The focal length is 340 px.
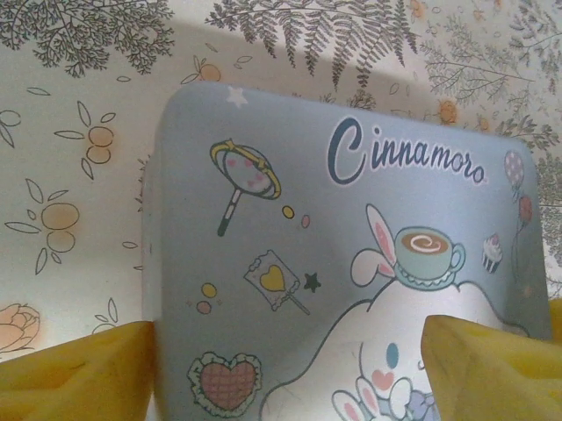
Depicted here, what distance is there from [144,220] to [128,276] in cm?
2.5

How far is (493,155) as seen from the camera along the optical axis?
149 mm

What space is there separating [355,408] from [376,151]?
0.083 meters

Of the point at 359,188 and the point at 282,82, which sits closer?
the point at 359,188

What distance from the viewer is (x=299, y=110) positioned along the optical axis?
10.5 cm

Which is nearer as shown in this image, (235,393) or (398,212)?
(235,393)

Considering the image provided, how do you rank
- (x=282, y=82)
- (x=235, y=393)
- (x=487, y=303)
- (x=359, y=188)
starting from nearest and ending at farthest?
(x=235, y=393)
(x=359, y=188)
(x=487, y=303)
(x=282, y=82)

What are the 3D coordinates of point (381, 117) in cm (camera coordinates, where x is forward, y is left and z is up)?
(12.0, -3.4, 3.3)

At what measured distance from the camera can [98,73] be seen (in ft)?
0.487

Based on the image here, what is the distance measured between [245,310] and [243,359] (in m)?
0.013

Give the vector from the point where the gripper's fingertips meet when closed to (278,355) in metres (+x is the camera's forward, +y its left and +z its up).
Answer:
(0.001, 0.003, -0.006)

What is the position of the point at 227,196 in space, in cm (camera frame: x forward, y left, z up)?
(9.4, 1.5, 0.4)

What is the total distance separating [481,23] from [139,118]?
302mm

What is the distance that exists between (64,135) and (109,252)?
52mm

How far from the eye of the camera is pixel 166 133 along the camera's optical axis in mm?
91

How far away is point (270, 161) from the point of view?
10.0 centimetres

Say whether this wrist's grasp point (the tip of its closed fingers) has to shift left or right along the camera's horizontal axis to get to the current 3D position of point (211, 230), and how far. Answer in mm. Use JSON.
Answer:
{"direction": "left", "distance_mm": 21}

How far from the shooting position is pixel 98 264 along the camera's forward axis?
141 millimetres

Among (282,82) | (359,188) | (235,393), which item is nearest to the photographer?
(235,393)

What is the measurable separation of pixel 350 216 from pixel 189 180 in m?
0.052

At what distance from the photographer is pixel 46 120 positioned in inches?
5.41

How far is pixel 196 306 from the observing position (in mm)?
87

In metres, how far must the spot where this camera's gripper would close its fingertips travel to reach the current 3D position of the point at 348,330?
0.022

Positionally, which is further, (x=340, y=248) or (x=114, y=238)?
(x=114, y=238)

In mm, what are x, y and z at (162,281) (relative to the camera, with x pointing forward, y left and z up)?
(85, 30, -18)

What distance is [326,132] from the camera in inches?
4.29

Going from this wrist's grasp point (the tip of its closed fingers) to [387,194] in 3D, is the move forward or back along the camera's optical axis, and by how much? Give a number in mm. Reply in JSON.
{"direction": "forward", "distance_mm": 25}
